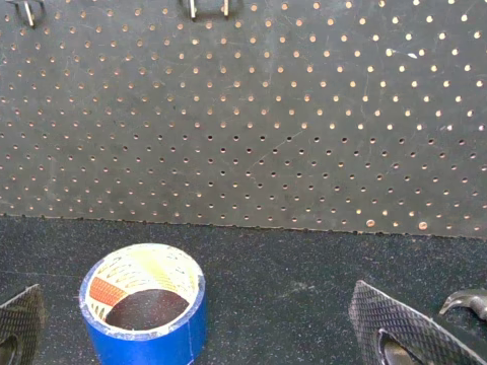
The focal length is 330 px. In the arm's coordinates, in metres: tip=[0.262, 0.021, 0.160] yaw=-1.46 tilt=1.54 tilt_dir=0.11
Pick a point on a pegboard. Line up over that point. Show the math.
Pegboard: at (293, 115)
Where the gripper would land: below the image
Gap right in the image ~ 0.085 m
Gap up in the image ~ 0.230 m
Image right, in the arm's axes = (cos(yaw), sin(yaw)) = (cos(-1.46), sin(-1.46)) = (0.111, -0.994)
Image up, in the arm's axes = (-sin(yaw), cos(yaw)) = (0.994, 0.111)
Move = gap right * image right + gap up * image up = 0.085 * (0.111, -0.994) + 0.230 * (0.994, 0.111) = (0.238, -0.059) m
Target = tip + move = (0.262, 0.021) + (0.238, -0.059) = (0.500, -0.038) m
Distance to move = sqrt(0.238**2 + (-0.059)**2) = 0.245 m
Lined up already (within 0.02 m)? 0.245 >= 0.02, so no
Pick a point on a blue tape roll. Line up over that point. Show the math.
Blue tape roll: at (166, 345)
Where the gripper would land: below the image
Gap right in the image ~ -0.025 m
Gap up in the image ~ 0.061 m
Image right, in the arm's axes = (cos(yaw), sin(yaw)) = (cos(-1.46), sin(-1.46)) = (0.111, -0.994)
Image up, in the arm's axes = (-sin(yaw), cos(yaw)) = (0.994, 0.111)
Move = gap right * image right + gap up * image up = -0.025 * (0.111, -0.994) + 0.061 * (0.994, 0.111) = (0.058, 0.032) m
Target = tip + move = (0.262, 0.021) + (0.058, 0.032) = (0.320, 0.053) m
Distance to move = sqrt(0.058**2 + 0.032**2) = 0.066 m
Lined up already (within 0.02 m)? 0.066 >= 0.02, so no
